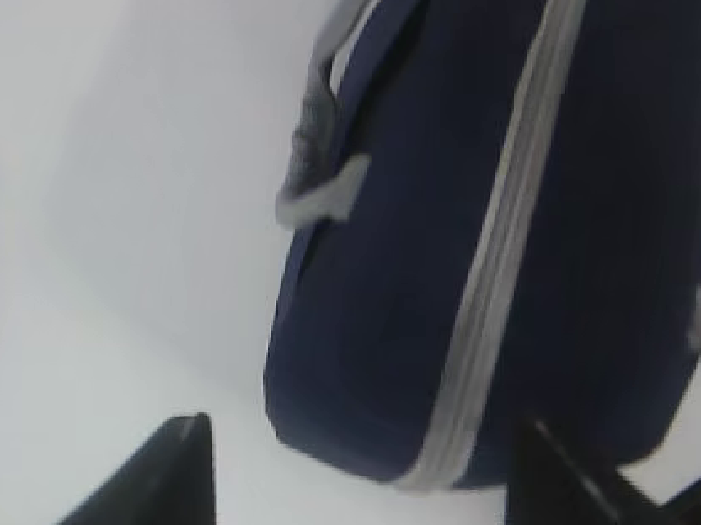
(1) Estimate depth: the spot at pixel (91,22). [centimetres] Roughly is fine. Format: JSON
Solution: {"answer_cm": 48}
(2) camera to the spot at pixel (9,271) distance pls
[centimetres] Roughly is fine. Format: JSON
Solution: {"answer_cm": 45}
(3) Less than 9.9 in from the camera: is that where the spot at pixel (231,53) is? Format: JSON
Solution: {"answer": false}
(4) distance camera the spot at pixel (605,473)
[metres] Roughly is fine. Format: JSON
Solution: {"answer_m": 0.10}
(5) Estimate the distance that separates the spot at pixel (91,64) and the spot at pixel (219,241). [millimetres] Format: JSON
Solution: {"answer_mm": 130}
